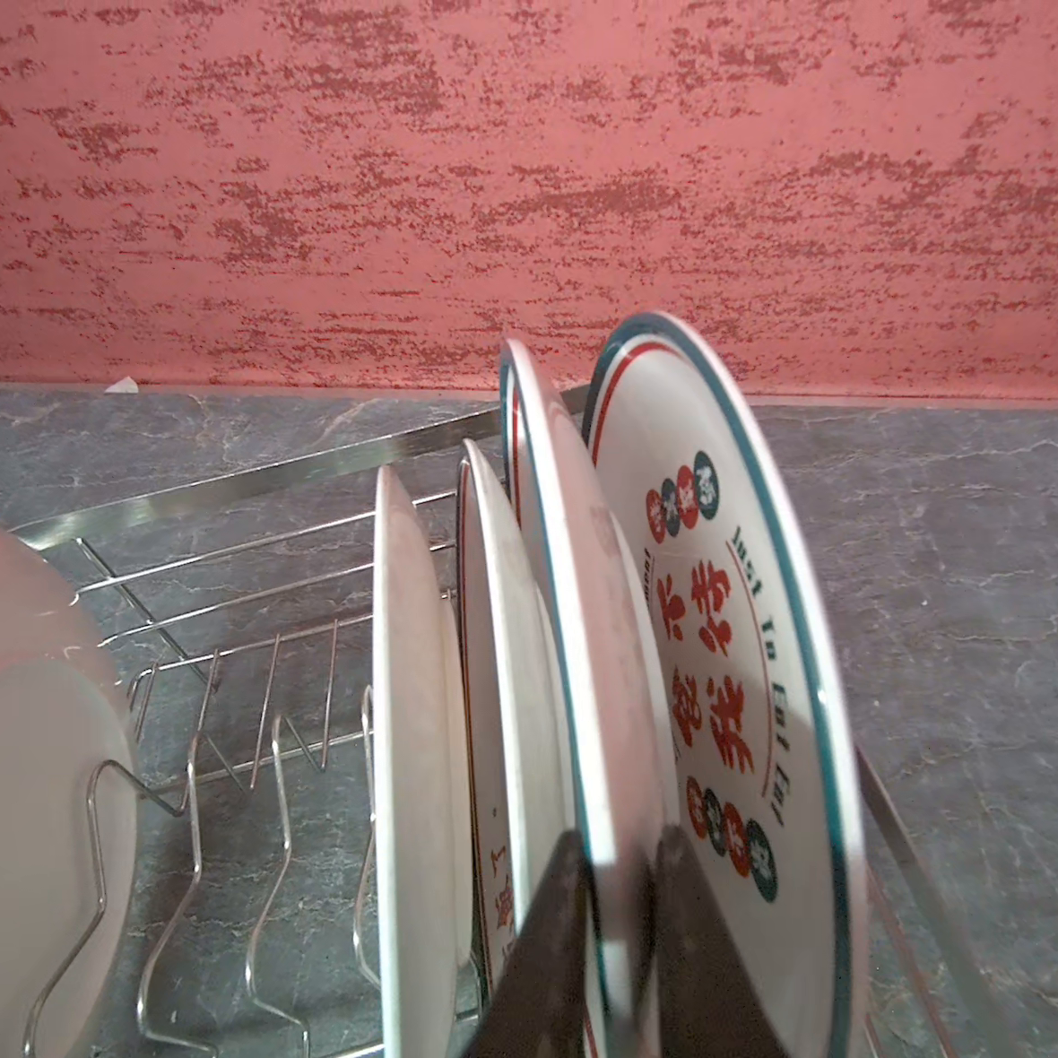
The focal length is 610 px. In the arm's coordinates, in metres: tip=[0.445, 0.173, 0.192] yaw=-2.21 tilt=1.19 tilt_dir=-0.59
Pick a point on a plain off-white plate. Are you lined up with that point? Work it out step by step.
Plain off-white plate: at (618, 745)
Spot straight below the gripper: (604, 868)
Offset right in the picture ~ 0.004 m
Offset up in the picture ~ 0.011 m
Picture right, in the arm's axes = (cos(yaw), sin(yaw)) = (cos(-2.21), sin(-2.21)) = (-0.597, -0.803)
Picture up, in the arm's axes = (-sin(yaw), cos(yaw)) = (0.803, -0.597)
Move = offset right * picture right + offset up * picture up = 0.004 * (-0.597, -0.803) + 0.011 * (0.803, -0.597) = (0.006, -0.010) m
Goal = tip + move = (0.445, 0.173) + (0.006, -0.010) = (0.451, 0.163) m
Length of the move = sqrt(0.006**2 + (-0.010)**2) = 0.012 m
Lined up (within 0.02 m)? 0.012 < 0.02, so yes
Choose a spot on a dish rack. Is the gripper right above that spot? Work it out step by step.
Dish rack: at (229, 602)
Spot straight below the gripper: (604, 868)
Offset right in the picture ~ -0.243 m
Offset up in the picture ~ 0.181 m
Picture right, in the arm's axes = (cos(yaw), sin(yaw)) = (cos(-2.21), sin(-2.21)) = (-0.597, -0.803)
Picture up, in the arm's axes = (-sin(yaw), cos(yaw)) = (0.803, -0.597)
Move = offset right * picture right + offset up * picture up = -0.243 * (-0.597, -0.803) + 0.181 * (0.803, -0.597) = (0.290, 0.087) m
Goal = tip + move = (0.445, 0.173) + (0.290, 0.087) = (0.735, 0.260) m
Length of the move = sqrt(0.290**2 + 0.087**2) = 0.303 m
Lined up (within 0.02 m)? 0.303 >= 0.02, so no
